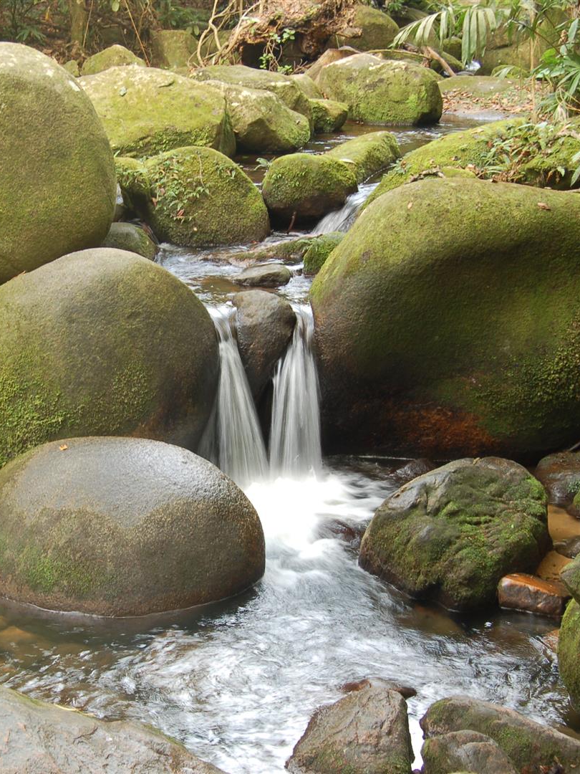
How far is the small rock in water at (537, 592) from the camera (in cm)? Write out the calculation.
Edge pixels: (496, 587), (567, 601)
True size ≈ 37.0 cm
Size in the image = √((567 − 496)² + (601 − 587)²) = 72 px
Focal length ≈ 890 px
Depth = focal length × true size / size in the image = 890 × 37.0 / 72 = 457.4 cm
